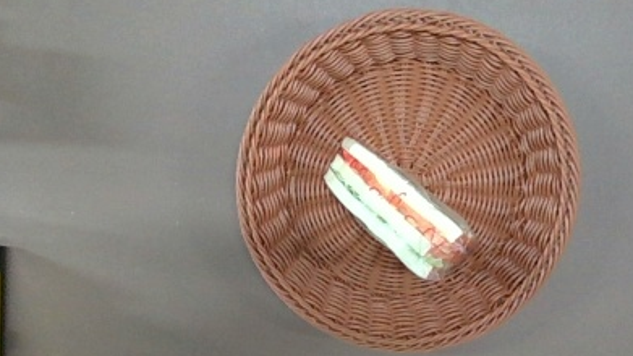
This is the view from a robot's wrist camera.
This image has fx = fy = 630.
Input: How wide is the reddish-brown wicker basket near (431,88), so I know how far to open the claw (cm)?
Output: The reddish-brown wicker basket near (431,88): about 29.0 centimeters.
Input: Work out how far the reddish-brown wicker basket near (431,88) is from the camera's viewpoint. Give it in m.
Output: Close to 0.555 meters.
